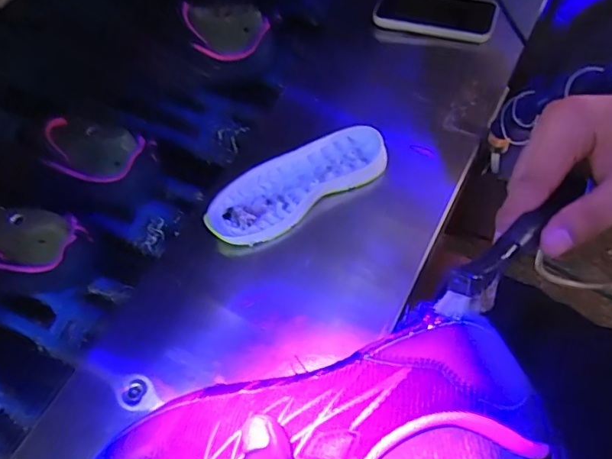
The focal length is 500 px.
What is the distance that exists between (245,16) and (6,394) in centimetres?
50.9

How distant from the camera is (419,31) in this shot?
0.65 metres

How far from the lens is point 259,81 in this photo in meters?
0.68

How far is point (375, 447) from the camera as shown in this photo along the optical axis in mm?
222

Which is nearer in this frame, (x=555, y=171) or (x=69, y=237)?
(x=555, y=171)

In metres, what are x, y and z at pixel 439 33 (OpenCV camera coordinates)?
(0.172, -0.253, 0.641)

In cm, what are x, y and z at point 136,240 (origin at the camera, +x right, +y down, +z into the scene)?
(-19.7, 1.2, 57.9)

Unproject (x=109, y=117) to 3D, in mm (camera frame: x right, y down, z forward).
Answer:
(-254, -144, 643)

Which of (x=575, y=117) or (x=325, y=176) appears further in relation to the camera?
(x=325, y=176)

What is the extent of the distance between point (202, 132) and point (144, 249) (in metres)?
0.18

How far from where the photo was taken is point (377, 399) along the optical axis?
0.745ft

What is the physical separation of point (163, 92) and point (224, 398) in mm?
533

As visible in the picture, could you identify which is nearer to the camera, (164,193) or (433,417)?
(433,417)

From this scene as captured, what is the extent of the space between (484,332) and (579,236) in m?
0.09

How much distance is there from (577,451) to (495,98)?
381 millimetres

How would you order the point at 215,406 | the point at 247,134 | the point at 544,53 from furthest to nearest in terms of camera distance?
1. the point at 544,53
2. the point at 247,134
3. the point at 215,406

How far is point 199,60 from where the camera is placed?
64.5 centimetres

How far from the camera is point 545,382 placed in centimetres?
44.8

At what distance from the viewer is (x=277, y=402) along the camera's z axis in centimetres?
24.5

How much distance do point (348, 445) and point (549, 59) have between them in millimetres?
937

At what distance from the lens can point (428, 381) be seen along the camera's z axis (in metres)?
0.23

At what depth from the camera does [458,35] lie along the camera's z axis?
0.64 meters

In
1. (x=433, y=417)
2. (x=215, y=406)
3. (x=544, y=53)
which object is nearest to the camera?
(x=433, y=417)
